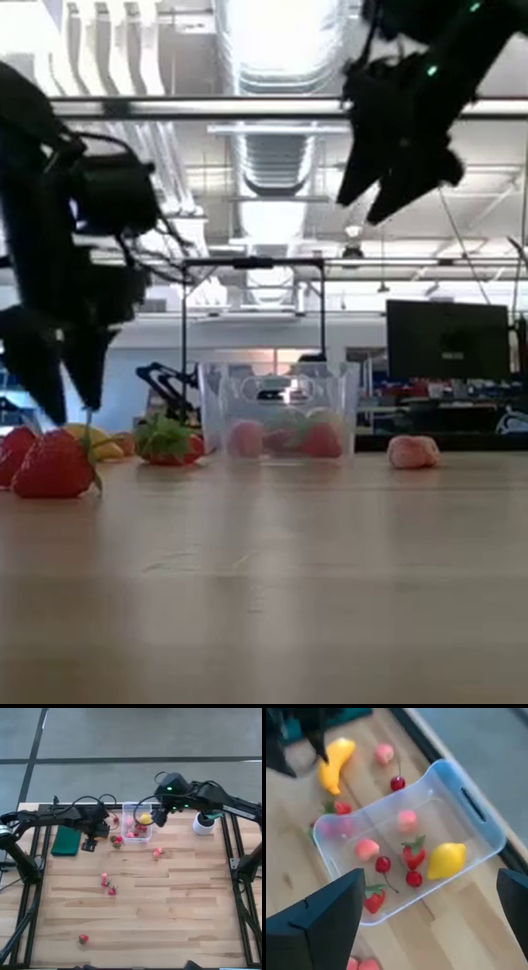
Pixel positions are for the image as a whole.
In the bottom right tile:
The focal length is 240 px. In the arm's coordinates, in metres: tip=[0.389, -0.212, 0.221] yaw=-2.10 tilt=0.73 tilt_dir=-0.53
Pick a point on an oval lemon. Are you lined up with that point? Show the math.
Oval lemon: at (446, 860)
Where the gripper would land if lowered vertically: (424, 914)
Gap right in the image ≈ 0.027 m
Gap up in the image ≈ 0.062 m
Image right, in the arm's axes = (cos(yaw), sin(yaw)) = (cos(-2.10), sin(-2.10)) = (-0.505, -0.863)
Image up, in the arm's axes = (-sin(yaw), cos(yaw)) = (0.863, -0.505)
Move = gap right · image right + gap up · image up = 0.027 · (-0.505, -0.863) + 0.062 · (0.863, -0.505) = (0.040, -0.055) m
New position = tip + move = (0.389, -0.212) + (0.040, -0.055) = (0.429, -0.267) m
Length of the move = √(0.040² + (-0.055)²) = 0.068 m
Lined up (within 0.02 m)? 0.068 ≥ 0.02, so no
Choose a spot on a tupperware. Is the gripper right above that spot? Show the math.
Tupperware: at (470, 810)
Where the gripper would land if lowered vertically: (424, 914)
Gap right in the image ≈ 0.063 m
Gap up in the image ≈ 0.134 m
Image right, in the arm's axes = (cos(yaw), sin(yaw)) = (cos(-2.10), sin(-2.10)) = (-0.505, -0.863)
Image up, in the arm's axes = (-sin(yaw), cos(yaw)) = (0.863, -0.505)
Move = gap right · image right + gap up · image up = 0.063 · (-0.505, -0.863) + 0.134 · (0.863, -0.505) = (0.084, -0.122) m
New position = tip + move = (0.389, -0.212) + (0.084, -0.122) = (0.473, -0.334) m
Length of the move = √(0.084² + (-0.122)²) = 0.148 m
Lined up (within 0.02 m)? 0.148 ≥ 0.02, so no
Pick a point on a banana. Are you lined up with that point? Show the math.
Banana: at (335, 762)
Where the gripper would land if lowered vertically: (424, 914)
Gap right in the image ≈ -0.136 m
Gap up in the image ≈ 0.219 m
Image right, in the arm's axes = (cos(yaw), sin(yaw)) = (cos(-2.10), sin(-2.10)) = (-0.505, -0.863)
Image up, in the arm's axes = (-sin(yaw), cos(yaw)) = (0.863, -0.505)
Move = gap right · image right + gap up · image up = -0.136 · (-0.505, -0.863) + 0.219 · (0.863, -0.505) = (0.258, 0.007) m
New position = tip + move = (0.389, -0.212) + (0.258, 0.007) = (0.647, -0.205) m
Length of the move = √(0.258² + 0.007²) = 0.258 m
Lined up (within 0.02 m)? 0.258 ≥ 0.02, so no
